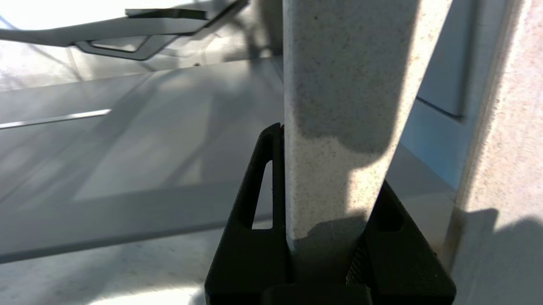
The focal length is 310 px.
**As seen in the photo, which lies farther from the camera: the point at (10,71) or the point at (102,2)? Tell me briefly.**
The point at (10,71), I'd say.

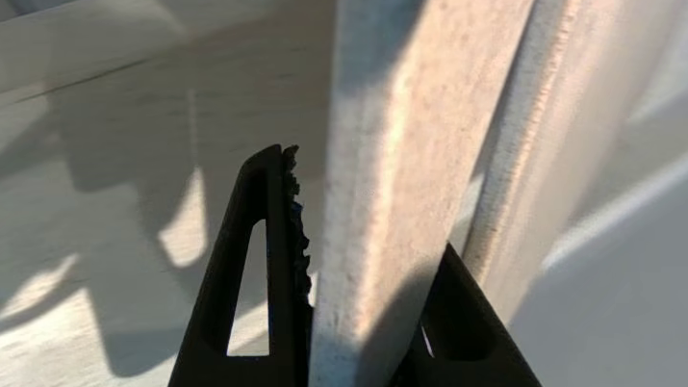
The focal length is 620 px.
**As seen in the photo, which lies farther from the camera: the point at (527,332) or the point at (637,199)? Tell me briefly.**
The point at (637,199), I'd say.

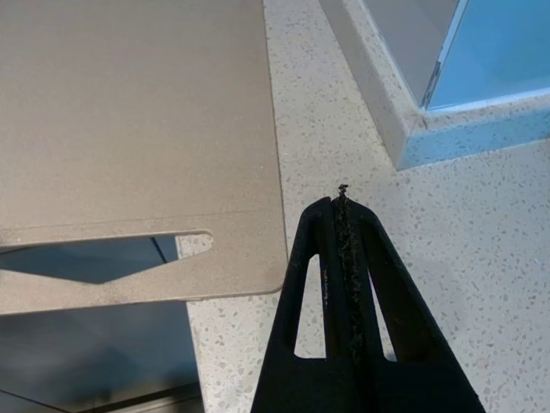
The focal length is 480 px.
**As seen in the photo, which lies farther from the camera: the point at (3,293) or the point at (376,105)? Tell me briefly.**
The point at (376,105), I'd say.

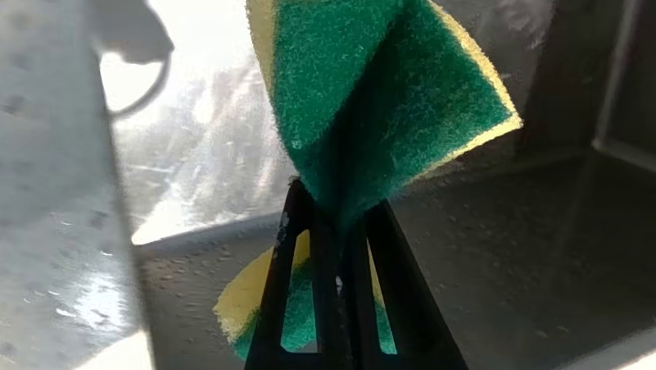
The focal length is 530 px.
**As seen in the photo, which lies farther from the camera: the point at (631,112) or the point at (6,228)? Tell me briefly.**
The point at (631,112), I'd say.

